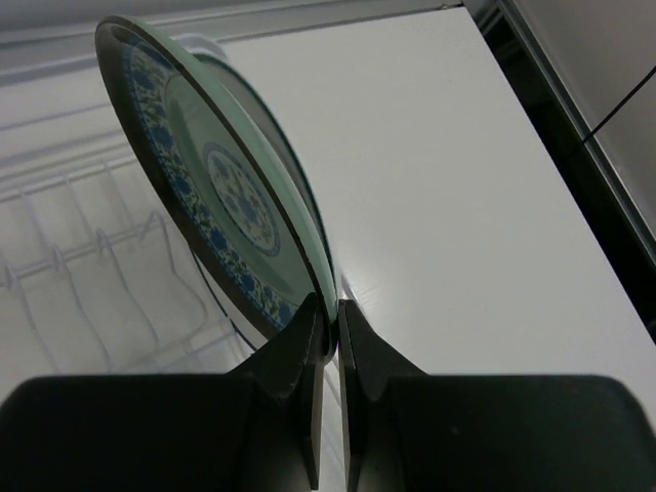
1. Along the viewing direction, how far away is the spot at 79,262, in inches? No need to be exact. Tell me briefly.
From where the picture was taken, the spot at 79,262 is about 13 in away.
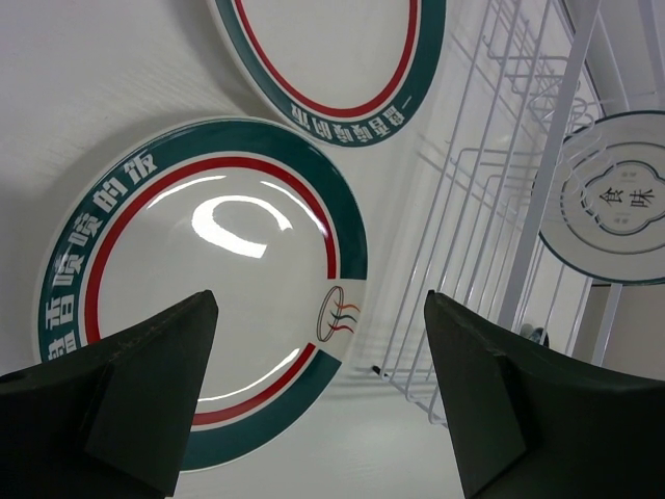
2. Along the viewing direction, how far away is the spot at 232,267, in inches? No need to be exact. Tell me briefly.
From where the picture was taken, the spot at 232,267 is about 9 in away.
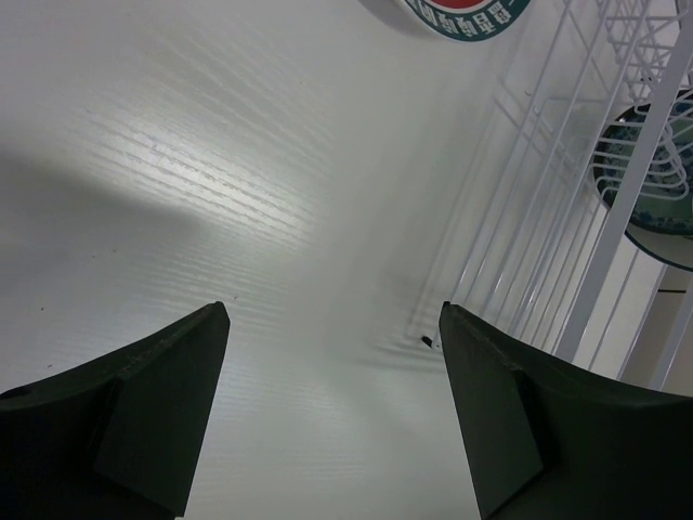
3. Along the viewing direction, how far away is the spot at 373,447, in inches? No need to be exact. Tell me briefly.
From where the picture was taken, the spot at 373,447 is about 13 in away.
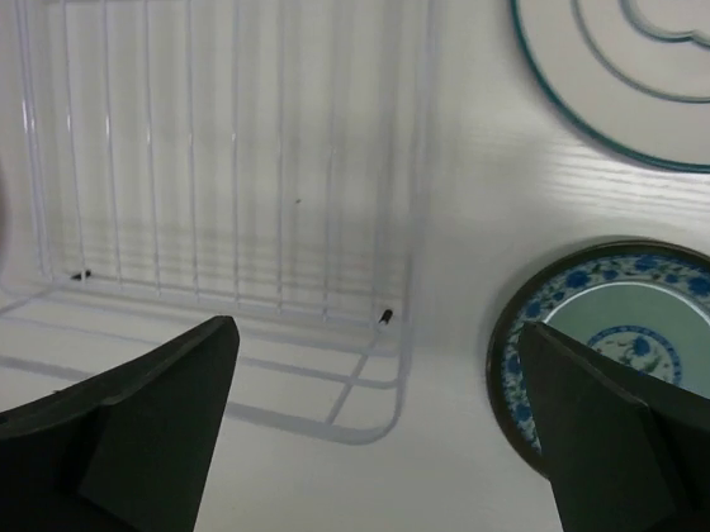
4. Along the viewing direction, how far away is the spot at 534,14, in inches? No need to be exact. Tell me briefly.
From where the picture was taken, the spot at 534,14 is about 10 in away.
